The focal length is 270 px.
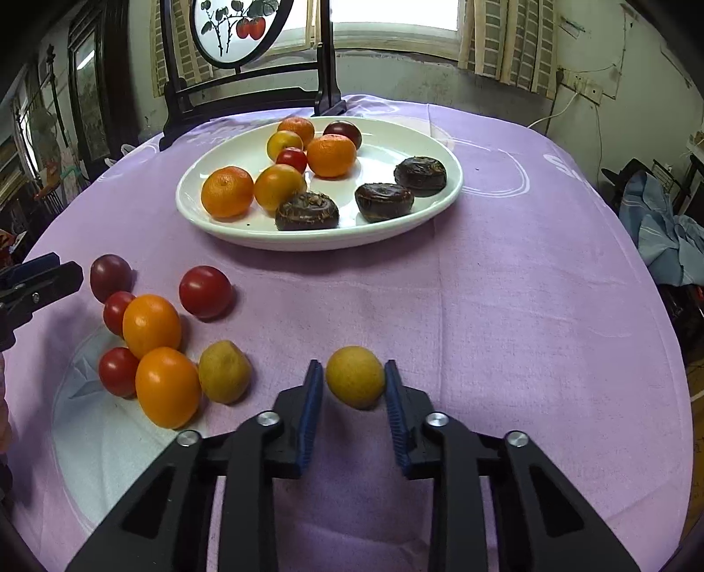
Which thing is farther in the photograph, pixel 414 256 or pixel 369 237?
pixel 414 256

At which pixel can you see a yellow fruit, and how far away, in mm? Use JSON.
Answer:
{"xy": [225, 372], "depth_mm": 104}

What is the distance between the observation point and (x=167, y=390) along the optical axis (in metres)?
0.093

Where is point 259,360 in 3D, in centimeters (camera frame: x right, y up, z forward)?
(-4.8, -3.1, 13.1)

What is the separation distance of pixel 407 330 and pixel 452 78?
3.343 feet

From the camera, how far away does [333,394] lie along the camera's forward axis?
121mm

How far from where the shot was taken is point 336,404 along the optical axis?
4.66 inches

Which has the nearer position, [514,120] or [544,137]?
[544,137]

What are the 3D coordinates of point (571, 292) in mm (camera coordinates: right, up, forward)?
(158, 5, 150)

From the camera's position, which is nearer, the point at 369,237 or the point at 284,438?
the point at 284,438

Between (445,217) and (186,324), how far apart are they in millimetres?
200

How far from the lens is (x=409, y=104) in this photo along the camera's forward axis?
405 mm

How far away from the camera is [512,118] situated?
710 mm

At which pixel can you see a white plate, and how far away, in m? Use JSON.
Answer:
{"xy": [396, 229], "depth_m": 0.150}

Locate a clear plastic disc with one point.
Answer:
(88,431)

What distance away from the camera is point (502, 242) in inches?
7.08

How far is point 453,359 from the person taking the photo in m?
0.130

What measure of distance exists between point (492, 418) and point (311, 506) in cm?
9.1

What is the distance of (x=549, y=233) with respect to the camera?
187 millimetres

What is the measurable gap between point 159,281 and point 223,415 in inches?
4.65
